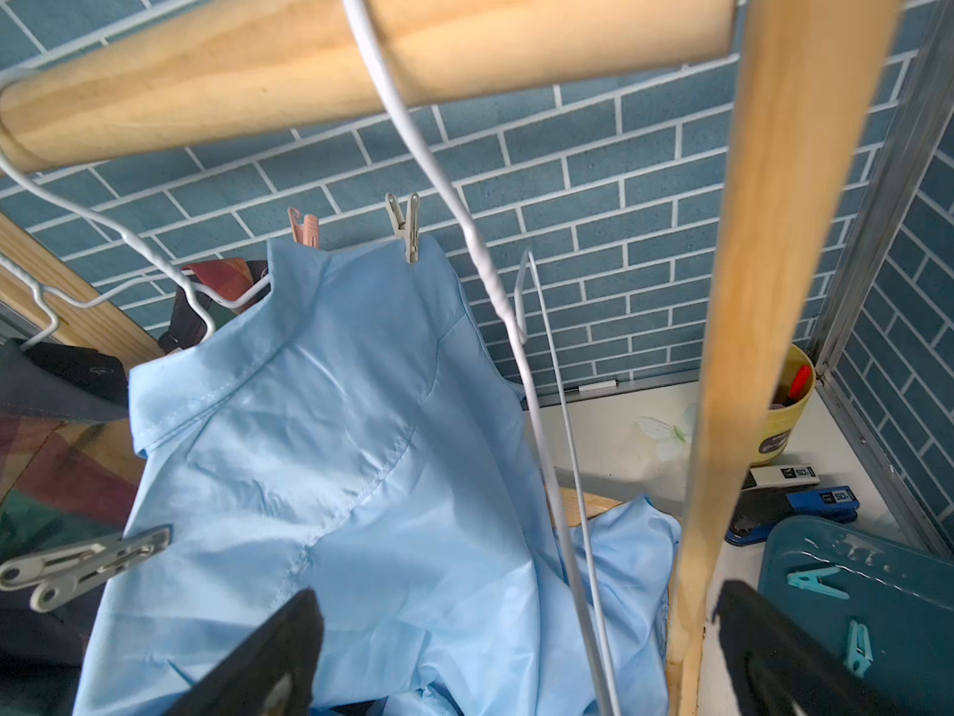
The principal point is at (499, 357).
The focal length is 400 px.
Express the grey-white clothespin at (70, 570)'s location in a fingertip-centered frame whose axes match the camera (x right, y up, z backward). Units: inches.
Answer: [-7.8, -1.3, -3.3]
